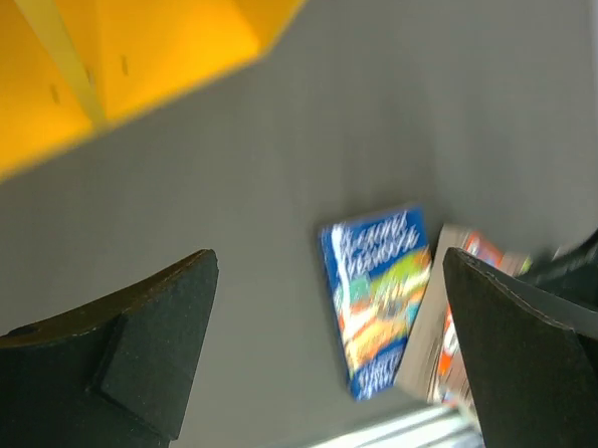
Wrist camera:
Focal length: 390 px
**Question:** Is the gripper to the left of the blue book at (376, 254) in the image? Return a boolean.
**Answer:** true

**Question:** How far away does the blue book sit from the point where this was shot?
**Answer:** The camera is 45.4 centimetres from the blue book.

